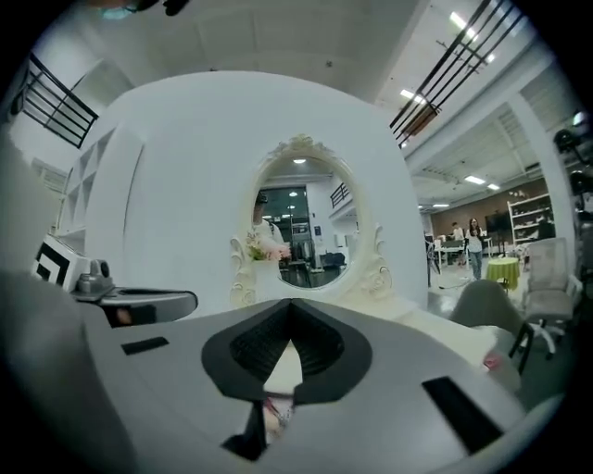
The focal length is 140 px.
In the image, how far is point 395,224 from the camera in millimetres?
568

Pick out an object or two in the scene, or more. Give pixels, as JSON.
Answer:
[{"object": "mirror", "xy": [301, 218]}]

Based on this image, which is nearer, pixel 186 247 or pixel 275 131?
pixel 186 247

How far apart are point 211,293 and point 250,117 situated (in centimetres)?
85.1

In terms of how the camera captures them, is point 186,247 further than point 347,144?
No

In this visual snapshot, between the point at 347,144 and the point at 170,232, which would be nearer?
the point at 170,232

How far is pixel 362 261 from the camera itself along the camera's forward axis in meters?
0.526

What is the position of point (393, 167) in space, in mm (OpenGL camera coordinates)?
(523, 361, -623)

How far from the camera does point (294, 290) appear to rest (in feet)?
1.612

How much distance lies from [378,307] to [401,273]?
205 mm

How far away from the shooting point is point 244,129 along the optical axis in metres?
0.569

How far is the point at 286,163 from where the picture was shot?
581 millimetres

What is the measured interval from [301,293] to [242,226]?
1.089 feet

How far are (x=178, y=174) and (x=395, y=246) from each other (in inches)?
41.80

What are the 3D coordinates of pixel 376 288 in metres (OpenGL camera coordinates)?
(0.333, -0.225, -0.512)

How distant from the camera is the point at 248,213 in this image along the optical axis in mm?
512

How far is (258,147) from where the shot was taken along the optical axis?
0.558 m

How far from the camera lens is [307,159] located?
23.29 inches
